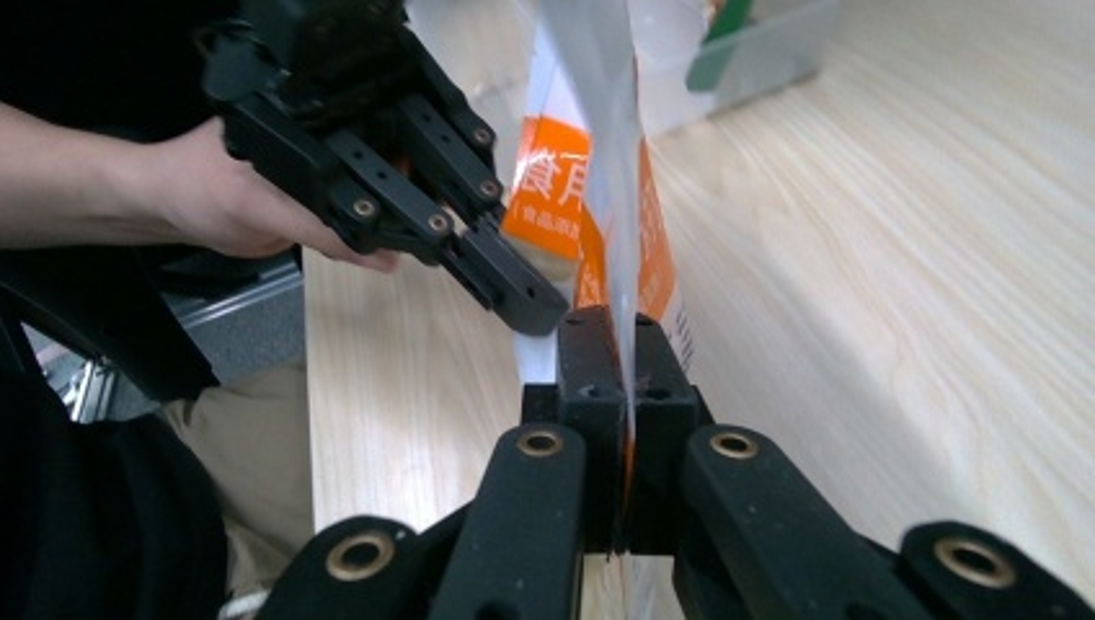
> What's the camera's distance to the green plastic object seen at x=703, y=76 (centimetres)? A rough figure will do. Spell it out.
thirty-one centimetres
